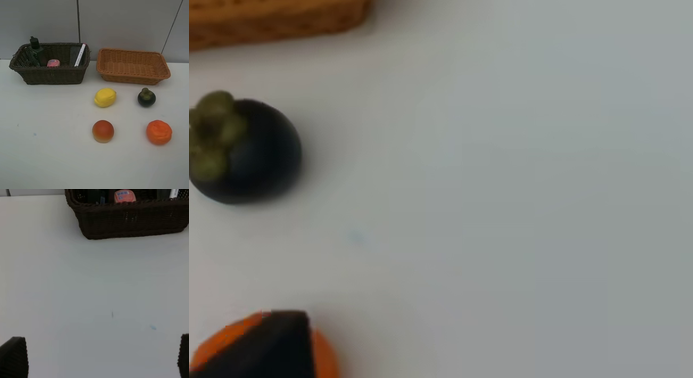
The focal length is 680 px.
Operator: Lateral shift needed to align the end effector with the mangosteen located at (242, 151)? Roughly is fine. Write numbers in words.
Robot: left: one hundred sixty-three millimetres
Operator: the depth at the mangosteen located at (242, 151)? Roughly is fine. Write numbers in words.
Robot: three hundred eighty-one millimetres
